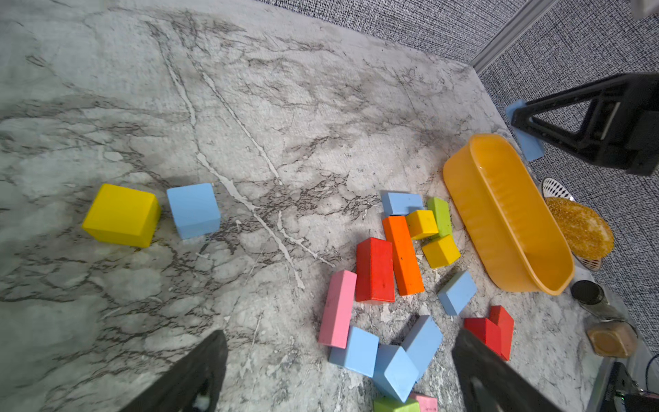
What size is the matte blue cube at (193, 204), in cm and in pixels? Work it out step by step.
True size ≈ 3.7 cm
Edges: (188, 186), (202, 235)
Size in the image = √((202 - 188)² + (235 - 186)²) = 51 px
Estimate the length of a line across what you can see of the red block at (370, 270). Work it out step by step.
True size ≈ 3.7 cm
Edges: (356, 270), (393, 270)
Size in the image = 393 - 356 = 37 px
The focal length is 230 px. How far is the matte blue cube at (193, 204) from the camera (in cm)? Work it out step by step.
Distance = focal length × true size / size in the image = 230 × 3.7 / 51 = 16.7 cm
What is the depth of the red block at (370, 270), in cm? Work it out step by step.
Distance = focal length × true size / size in the image = 230 × 3.7 / 37 = 23.0 cm
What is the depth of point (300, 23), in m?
0.35
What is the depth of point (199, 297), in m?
0.17
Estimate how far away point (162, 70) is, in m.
0.22
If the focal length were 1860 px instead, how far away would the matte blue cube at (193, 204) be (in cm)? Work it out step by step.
Distance = focal length × true size / size in the image = 1860 × 3.7 / 51 = 134.9 cm
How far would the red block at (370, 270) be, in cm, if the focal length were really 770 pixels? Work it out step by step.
Distance = focal length × true size / size in the image = 770 × 3.7 / 37 = 77.0 cm
